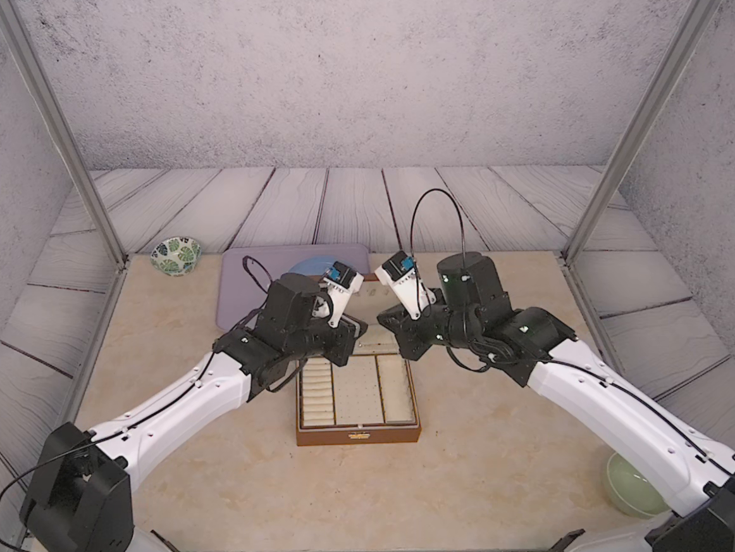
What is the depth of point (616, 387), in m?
0.480
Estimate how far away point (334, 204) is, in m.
1.151
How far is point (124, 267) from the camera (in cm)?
124.3
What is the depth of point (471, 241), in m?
1.245
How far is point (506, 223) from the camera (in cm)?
119.9
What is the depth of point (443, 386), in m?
0.994
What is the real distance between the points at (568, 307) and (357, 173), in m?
0.593
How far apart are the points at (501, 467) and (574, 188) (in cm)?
66.7
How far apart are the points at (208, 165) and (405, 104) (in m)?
0.447
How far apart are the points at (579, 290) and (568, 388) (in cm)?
83.9
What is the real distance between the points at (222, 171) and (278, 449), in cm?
61.6
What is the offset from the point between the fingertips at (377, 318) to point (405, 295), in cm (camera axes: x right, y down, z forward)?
2.7, -3.9, -9.6
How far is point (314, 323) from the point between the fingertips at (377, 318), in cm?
14.0
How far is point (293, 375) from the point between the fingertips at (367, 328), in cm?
15.4
